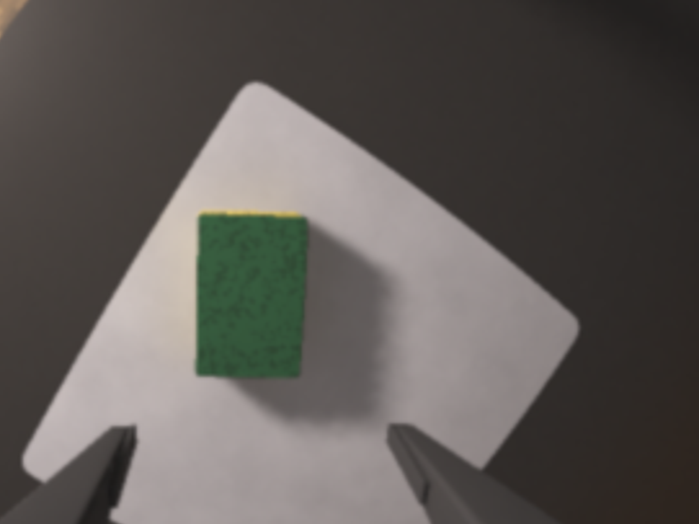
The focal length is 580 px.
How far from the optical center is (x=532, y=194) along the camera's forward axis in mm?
462

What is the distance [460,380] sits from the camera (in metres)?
0.474

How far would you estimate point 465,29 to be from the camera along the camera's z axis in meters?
0.429

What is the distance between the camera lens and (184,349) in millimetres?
418

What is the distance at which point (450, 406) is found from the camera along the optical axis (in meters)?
0.476

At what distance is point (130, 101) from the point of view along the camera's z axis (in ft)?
1.252

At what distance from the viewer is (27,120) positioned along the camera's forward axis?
36.5 cm

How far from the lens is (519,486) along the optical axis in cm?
51.0
